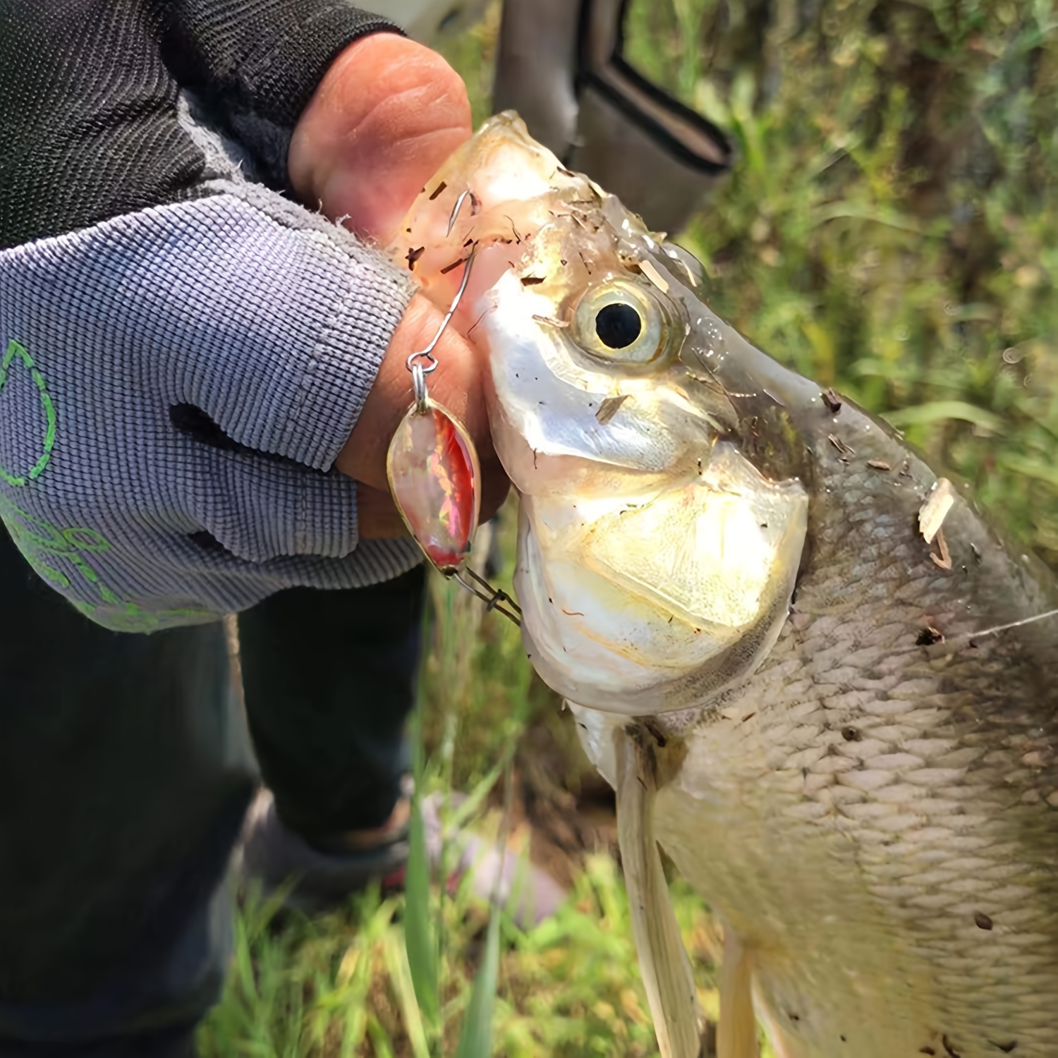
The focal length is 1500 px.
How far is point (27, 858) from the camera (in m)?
0.797
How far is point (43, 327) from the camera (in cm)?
58.6
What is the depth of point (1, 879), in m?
0.797
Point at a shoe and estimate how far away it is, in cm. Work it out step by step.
Position in the image: (384, 865)
Endpoints: (235, 853), (565, 891)
Span in pixels = sqrt((565 - 235)^2 + (891 - 853)^2) = 332 px
Actual span: about 25.0 cm
Distance = focal length * actual span / span in pixels = 1500 * 25.0 / 332 = 113.0 cm
